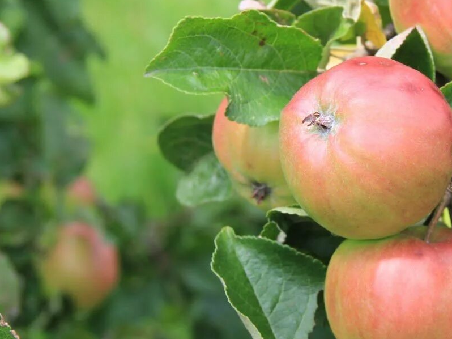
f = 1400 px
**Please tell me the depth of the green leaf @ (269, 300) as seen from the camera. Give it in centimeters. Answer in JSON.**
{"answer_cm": 58}

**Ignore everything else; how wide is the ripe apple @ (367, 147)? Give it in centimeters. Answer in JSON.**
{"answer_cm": 7}

